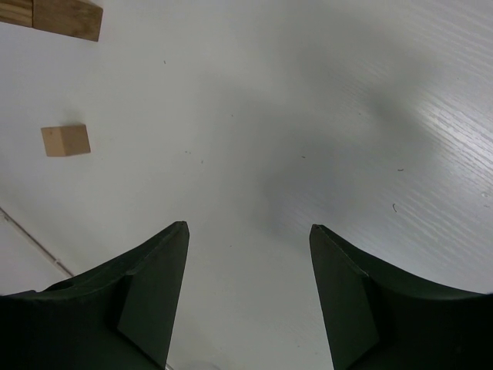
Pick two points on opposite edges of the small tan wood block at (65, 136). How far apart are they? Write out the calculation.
Physical span ~ 2.9 cm
Opposite edges: (64, 126), (67, 155)
Span in pixels = sqrt((67 - 64)**2 + (155 - 126)**2) = 29 px
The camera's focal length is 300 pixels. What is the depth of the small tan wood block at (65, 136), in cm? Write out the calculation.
Depth = focal length * physical span / span in pixels = 300 * 2.9 / 29 = 30.0 cm
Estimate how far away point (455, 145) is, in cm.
19.0
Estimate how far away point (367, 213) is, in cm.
22.3
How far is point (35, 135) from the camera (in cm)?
35.5
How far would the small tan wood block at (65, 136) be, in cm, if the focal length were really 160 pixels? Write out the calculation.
Depth = focal length * physical span / span in pixels = 160 * 2.9 / 29 = 16.0 cm
